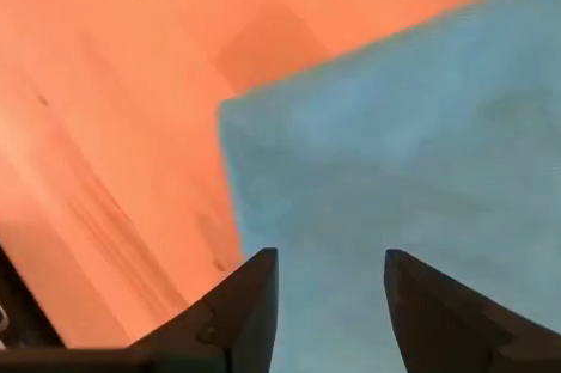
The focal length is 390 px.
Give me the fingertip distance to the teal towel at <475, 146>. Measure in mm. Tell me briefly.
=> From the fingertips, the distance to the teal towel at <475, 146> comes to 97 millimeters.
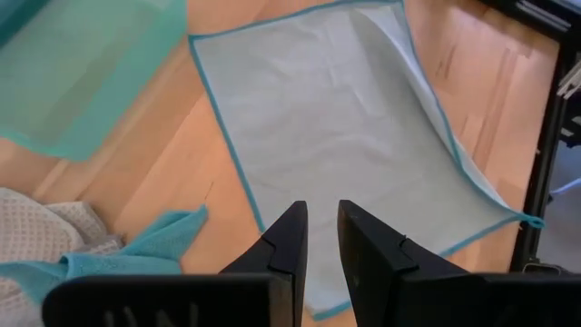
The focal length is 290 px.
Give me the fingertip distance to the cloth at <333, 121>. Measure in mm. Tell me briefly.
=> From the fingertips, the distance to the cloth at <333, 121> comes to 310 millimeters.
